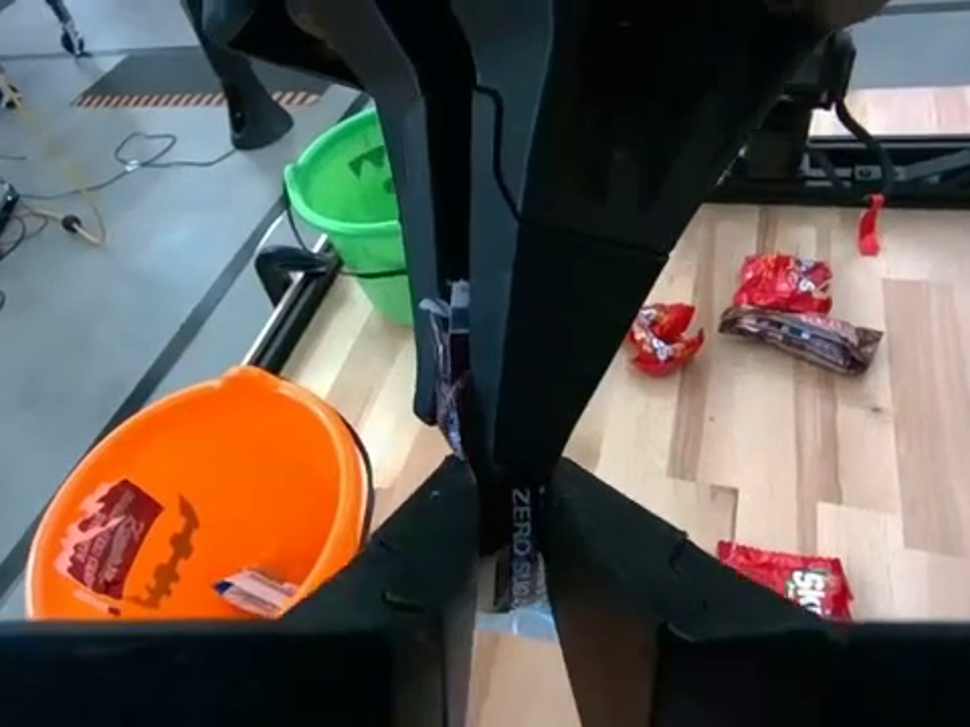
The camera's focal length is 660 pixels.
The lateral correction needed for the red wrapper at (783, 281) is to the right.
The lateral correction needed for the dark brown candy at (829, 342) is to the right.
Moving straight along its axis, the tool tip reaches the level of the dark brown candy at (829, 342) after 32 cm.
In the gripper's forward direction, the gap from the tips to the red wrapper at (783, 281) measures 37 cm.
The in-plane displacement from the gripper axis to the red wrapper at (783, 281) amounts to 23 cm right and 4 cm down.
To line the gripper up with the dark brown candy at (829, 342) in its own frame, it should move 24 cm right and 8 cm down.
